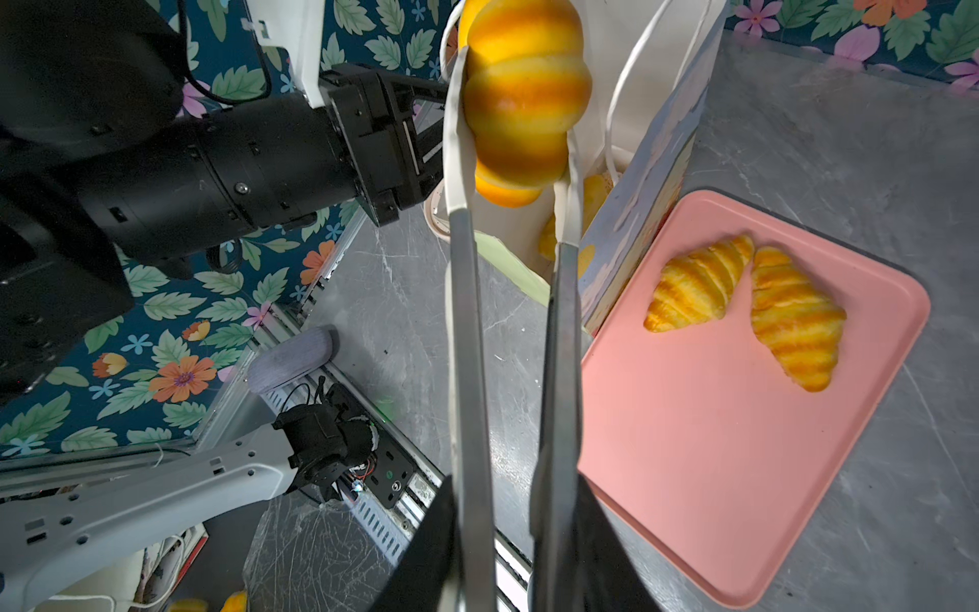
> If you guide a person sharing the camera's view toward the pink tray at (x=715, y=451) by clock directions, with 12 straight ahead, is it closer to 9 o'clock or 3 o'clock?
3 o'clock
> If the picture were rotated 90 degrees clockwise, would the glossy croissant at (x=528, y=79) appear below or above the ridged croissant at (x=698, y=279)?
Above
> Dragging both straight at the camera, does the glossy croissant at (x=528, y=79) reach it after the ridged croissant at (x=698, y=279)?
No
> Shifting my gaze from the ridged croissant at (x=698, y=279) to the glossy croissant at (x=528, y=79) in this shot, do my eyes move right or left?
Left
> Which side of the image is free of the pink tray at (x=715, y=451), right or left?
Left
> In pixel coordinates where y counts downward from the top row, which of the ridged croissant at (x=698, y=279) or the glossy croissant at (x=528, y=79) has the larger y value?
The ridged croissant
